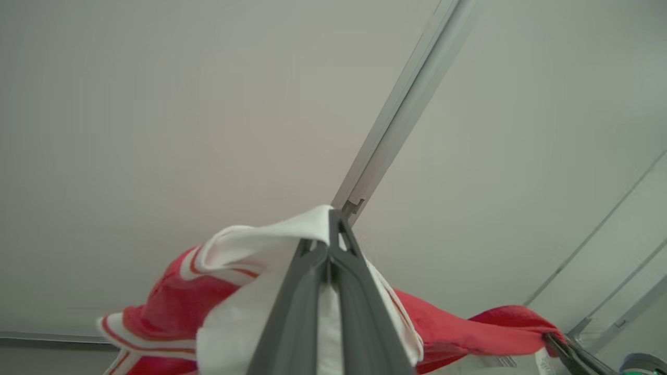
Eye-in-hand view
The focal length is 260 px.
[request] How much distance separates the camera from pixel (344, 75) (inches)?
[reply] The camera is 15.2 in from pixel (344, 75).
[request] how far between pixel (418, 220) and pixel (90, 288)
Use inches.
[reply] It's about 26.0 in.
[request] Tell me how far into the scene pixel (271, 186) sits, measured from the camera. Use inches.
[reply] 17.4 in.
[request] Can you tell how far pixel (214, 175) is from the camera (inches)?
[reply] The camera is 15.7 in from pixel (214, 175).
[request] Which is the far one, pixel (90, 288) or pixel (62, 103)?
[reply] I'd go with pixel (90, 288).
